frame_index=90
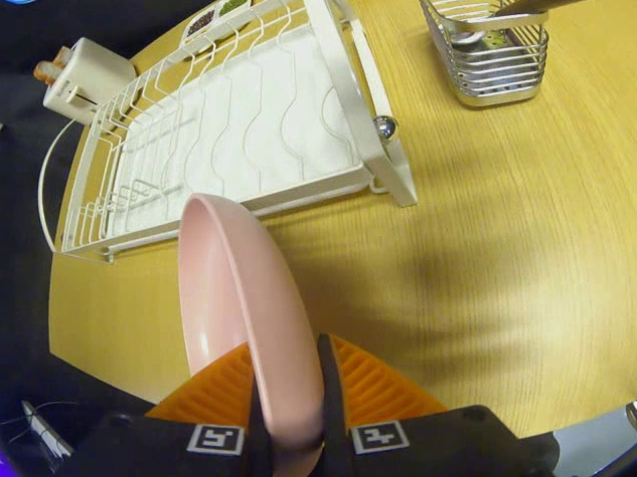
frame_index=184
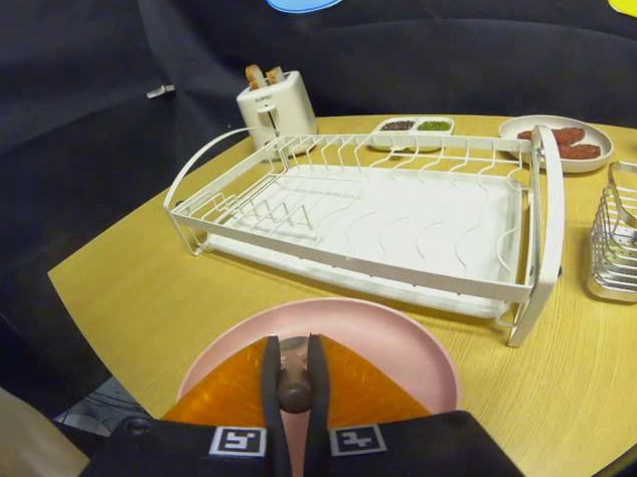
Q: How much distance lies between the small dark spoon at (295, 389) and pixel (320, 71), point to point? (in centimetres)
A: 84.6
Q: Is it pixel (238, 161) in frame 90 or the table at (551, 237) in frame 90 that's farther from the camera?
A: pixel (238, 161) in frame 90
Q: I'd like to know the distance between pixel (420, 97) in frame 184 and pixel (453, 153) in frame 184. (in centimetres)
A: 32.9
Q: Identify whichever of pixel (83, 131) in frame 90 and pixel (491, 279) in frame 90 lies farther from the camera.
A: pixel (83, 131) in frame 90
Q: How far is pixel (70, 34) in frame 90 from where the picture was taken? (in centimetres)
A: 46.5
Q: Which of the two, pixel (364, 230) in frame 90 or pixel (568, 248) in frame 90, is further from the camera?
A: pixel (364, 230) in frame 90
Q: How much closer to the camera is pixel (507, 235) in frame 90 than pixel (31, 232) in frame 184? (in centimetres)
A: 51.9
